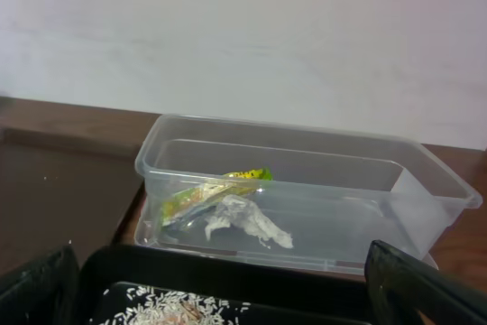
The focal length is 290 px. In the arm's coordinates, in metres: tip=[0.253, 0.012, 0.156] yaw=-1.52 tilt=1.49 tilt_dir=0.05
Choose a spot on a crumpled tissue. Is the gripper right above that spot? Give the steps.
Crumpled tissue: pixel (244, 221)
Where the gripper would land: below the picture
Gap right in the picture ≈ 0.036 m
Gap up in the picture ≈ 0.162 m
Picture right, in the arm's axes = (cos(yaw), sin(yaw)) = (cos(-1.52), sin(-1.52)) = (0.051, -0.999)
Picture up, in the arm's axes = (-sin(yaw), cos(yaw)) = (0.999, 0.051)
Move = gap right × picture right + gap up × picture up = 0.036 × (0.051, -0.999) + 0.162 × (0.999, 0.051) = (0.164, -0.028) m
Target = tip + move = (0.253, 0.012) + (0.164, -0.028) = (0.417, -0.016) m
Distance to move = √(0.164² + (-0.028)²) = 0.166 m
Lined up (within 0.02 m)? 0.166 ≥ 0.02, so no
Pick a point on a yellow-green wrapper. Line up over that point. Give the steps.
Yellow-green wrapper: pixel (210, 191)
Where the gripper would land: below the picture
Gap right in the picture ≈ 0.000 m
Gap up in the picture ≈ 0.164 m
Picture right, in the arm's axes = (cos(yaw), sin(yaw)) = (cos(-1.52), sin(-1.52)) = (0.051, -0.999)
Picture up, in the arm's axes = (-sin(yaw), cos(yaw)) = (0.999, 0.051)
Move = gap right × picture right + gap up × picture up = 0.000 × (0.051, -0.999) + 0.164 × (0.999, 0.051) = (0.164, 0.008) m
Target = tip + move = (0.253, 0.012) + (0.164, 0.008) = (0.417, 0.020) m
Distance to move = √(0.164² + 0.008²) = 0.164 m
Lined up before the move (within 0.02 m)? 0.164 ≥ 0.02, so no
